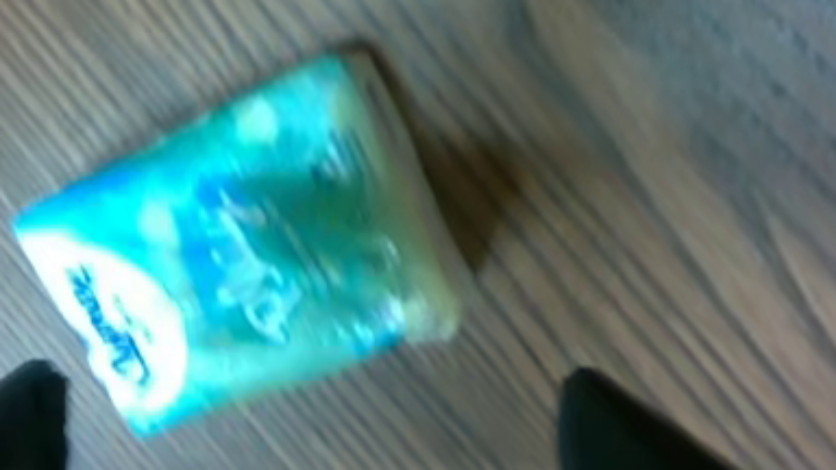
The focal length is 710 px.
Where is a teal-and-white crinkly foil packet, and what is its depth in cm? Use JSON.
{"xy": [242, 257], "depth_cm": 11.9}
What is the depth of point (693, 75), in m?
0.124
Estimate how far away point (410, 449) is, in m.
0.157
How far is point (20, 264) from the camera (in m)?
0.171
